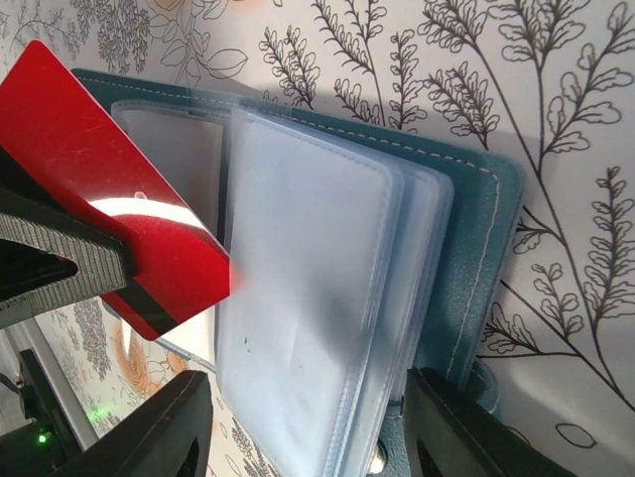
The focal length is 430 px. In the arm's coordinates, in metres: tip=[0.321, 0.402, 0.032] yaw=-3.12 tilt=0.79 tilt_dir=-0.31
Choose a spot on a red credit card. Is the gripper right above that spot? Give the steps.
Red credit card: pixel (45, 144)
Going straight down, the gripper lands at: (335, 380)
Offset right in the image ≈ -0.080 m
Offset up in the image ≈ 0.056 m
Image right, in the arm's axes = (cos(yaw), sin(yaw)) = (cos(-3.12), sin(-3.12)) = (-1.000, -0.022)
Image up, in the arm's axes = (-sin(yaw), cos(yaw)) = (0.022, -1.000)
Move = offset right * image right + offset up * image up = -0.080 * (-1.000, -0.022) + 0.056 * (0.022, -1.000) = (0.081, -0.054) m
Target = tip + move = (0.321, 0.402) + (0.081, -0.054) = (0.402, 0.348) m
Distance to move = sqrt(0.081^2 + (-0.054)^2) = 0.097 m
Lined up (within 0.02 m)? 0.097 >= 0.02, so no
